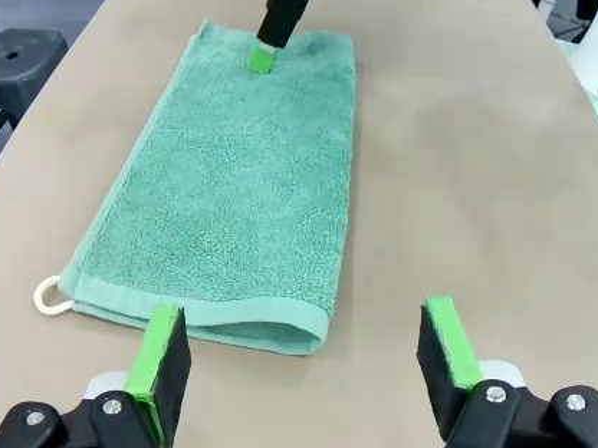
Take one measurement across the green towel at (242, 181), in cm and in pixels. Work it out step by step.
True span ≈ 17.7 cm
Edge pixels: (127, 161), (346, 200)
Span in the image = √((346 - 127)² + (200 - 161)²) = 222 px
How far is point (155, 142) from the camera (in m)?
0.419
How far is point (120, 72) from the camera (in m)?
0.488
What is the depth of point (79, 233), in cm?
35.2
